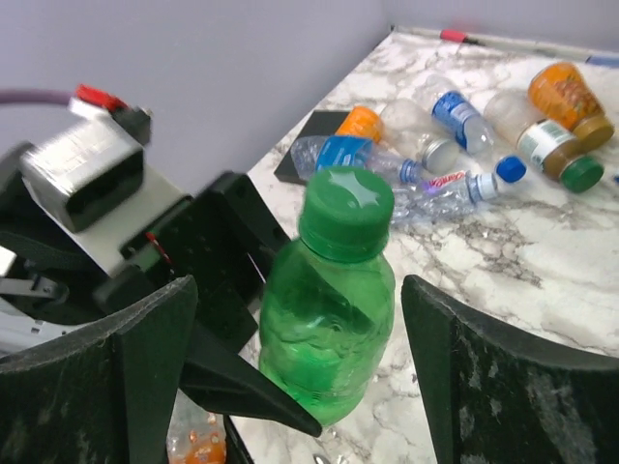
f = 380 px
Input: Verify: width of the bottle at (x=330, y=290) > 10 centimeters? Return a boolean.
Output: False
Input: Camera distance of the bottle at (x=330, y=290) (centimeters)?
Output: Approximately 14.0 centimeters.
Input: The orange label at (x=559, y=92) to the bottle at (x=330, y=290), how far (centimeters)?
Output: Approximately 48.2 centimeters.
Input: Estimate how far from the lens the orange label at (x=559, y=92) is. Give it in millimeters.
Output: Approximately 463 millimeters.
